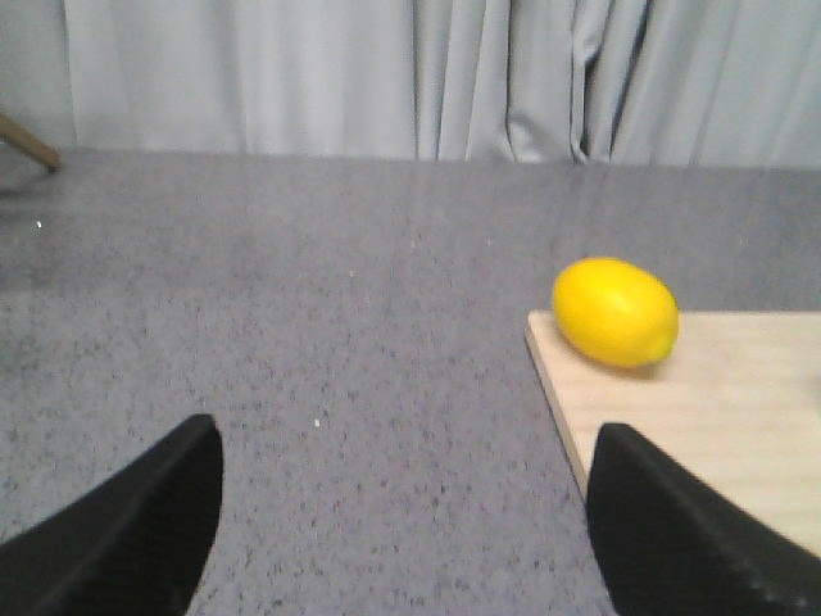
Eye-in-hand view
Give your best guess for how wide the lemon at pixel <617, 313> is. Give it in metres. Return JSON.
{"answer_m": 0.079}
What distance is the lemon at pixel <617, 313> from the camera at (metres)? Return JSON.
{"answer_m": 0.385}
